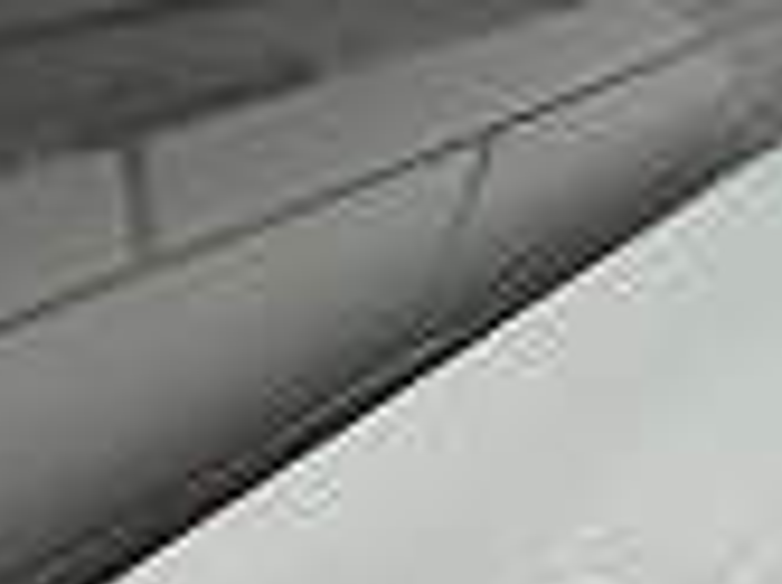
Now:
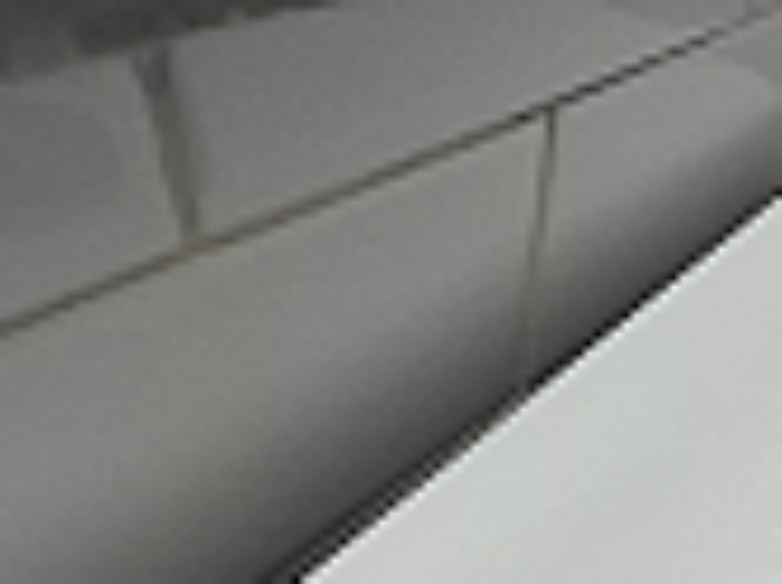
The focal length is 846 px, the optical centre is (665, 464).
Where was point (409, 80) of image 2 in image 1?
[357, 132]
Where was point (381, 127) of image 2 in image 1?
[325, 168]
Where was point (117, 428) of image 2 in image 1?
[55, 399]
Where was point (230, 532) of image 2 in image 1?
[139, 467]
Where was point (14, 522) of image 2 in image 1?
out of view
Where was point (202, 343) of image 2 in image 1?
[139, 335]
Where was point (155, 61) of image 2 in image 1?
[133, 148]
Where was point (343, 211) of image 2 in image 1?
[280, 232]
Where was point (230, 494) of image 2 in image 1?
[144, 440]
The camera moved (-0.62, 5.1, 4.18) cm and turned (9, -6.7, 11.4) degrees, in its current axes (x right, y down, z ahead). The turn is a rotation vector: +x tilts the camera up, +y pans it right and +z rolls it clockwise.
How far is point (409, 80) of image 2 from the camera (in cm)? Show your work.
Same point in image 1: (357, 132)
Lens distortion: small
Corrected for the turn = (357, 132) rotated by (-9, 6.7, -11.4) degrees = (433, 338)
Disparity in y = 338 − 80 = 258 px
Pixels from centre = 338 − 464 = -126 px
Depth = (focal length × move down − pixels from centre × move ahead) / disparity = (846 × 5.1 − (-126) × 4.18) / 258 = (4314.6 − (-526.68)) / 258 = 4841.28 / 258 = 18.8 cm
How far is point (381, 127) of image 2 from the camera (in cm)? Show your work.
Same point in image 1: (325, 168)
Lens distortion: small
Corrected for the turn = (325, 168) rotated by (-9, 6.7, -11.4) degrees = (410, 376)
Disparity in y = 376 − 127 = 249 px
Pixels from centre = 376 − 464 = -88 px
Depth = (focal length × move down − pixels from centre × move ahead) / disparity = (846 × 5.1 − (-88) × 4.18) / 249 = (4314.6 − (-367.84)) / 249 = 4682.44 / 249 = 18.8 cm
